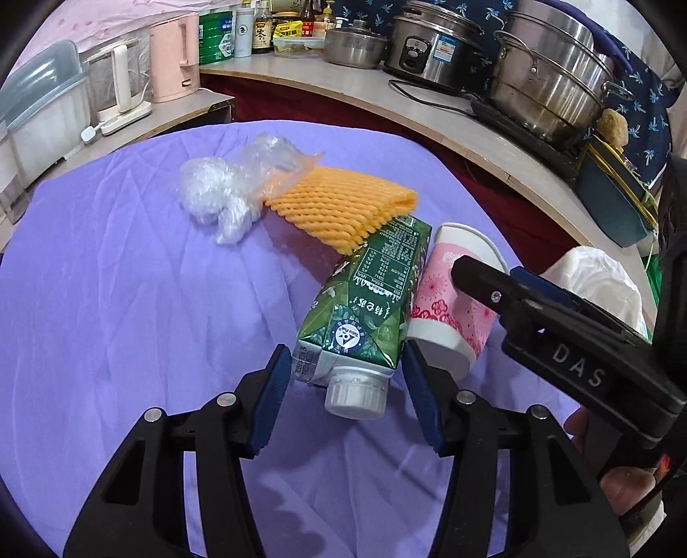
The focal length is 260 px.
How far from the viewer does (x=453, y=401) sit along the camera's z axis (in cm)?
7.1

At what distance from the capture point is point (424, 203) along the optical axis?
0.863 ft

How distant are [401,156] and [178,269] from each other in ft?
0.967

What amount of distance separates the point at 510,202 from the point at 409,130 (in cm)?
20.1

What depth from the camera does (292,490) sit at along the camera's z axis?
0.350 feet

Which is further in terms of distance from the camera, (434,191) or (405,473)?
(434,191)

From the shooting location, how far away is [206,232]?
0.624ft

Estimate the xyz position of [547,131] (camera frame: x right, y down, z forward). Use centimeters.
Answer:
(43.0, -31.2, 36.7)

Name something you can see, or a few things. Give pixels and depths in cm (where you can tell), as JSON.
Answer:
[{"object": "green drink carton", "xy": [365, 301], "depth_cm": 11.7}, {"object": "pink kettle", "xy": [172, 56]}, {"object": "orange foam net", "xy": [344, 206]}, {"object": "curved counter", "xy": [494, 150], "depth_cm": 35.2}, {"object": "purple cloth", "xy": [129, 301], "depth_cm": 14.5}, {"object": "cup", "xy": [447, 301], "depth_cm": 13.7}]

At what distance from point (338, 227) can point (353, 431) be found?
11.3 cm

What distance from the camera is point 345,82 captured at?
434 millimetres

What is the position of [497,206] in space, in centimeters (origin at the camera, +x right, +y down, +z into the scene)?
(25.7, -12.2, 37.9)

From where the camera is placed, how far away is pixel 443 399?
0.242 feet

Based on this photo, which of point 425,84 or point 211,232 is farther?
point 425,84

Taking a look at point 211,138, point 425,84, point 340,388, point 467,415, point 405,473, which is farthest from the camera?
point 425,84

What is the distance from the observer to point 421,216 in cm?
24.7

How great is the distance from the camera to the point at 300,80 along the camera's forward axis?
409mm
